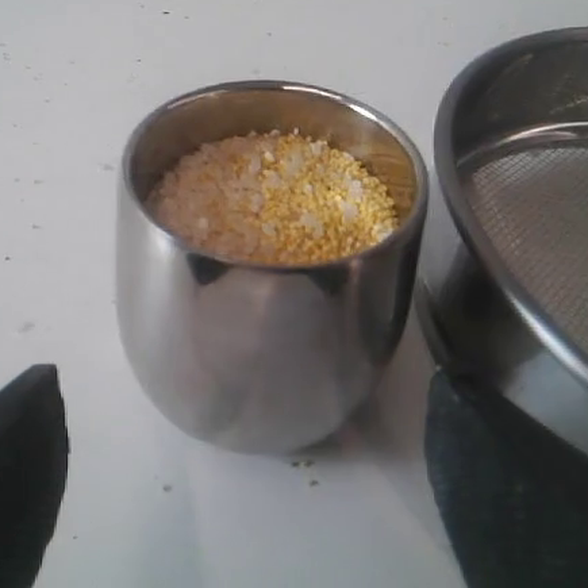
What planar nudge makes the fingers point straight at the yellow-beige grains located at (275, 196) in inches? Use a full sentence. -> The alignment correction needed for the yellow-beige grains located at (275, 196) in the gripper frame is 0.3 inches right and 0.8 inches up.
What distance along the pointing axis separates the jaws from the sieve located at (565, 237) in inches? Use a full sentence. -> The approach depth from the fingertips to the sieve located at (565, 237) is about 4.4 inches.
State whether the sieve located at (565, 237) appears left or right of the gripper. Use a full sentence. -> To reach the sieve located at (565, 237), the hand has to go right.
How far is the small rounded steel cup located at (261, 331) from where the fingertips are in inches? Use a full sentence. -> The Euclidean distance from the gripper fingertips to the small rounded steel cup located at (261, 331) is 1.1 inches.
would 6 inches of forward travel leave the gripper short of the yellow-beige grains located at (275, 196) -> Nope.
